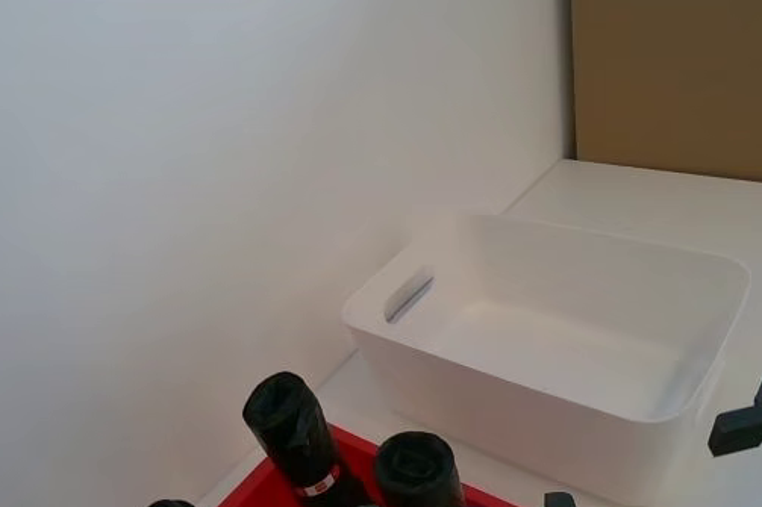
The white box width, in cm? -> About 21.7 centimetres, judging by the image.
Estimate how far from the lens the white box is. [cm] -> Roughly 59.9 centimetres from the viewpoint.
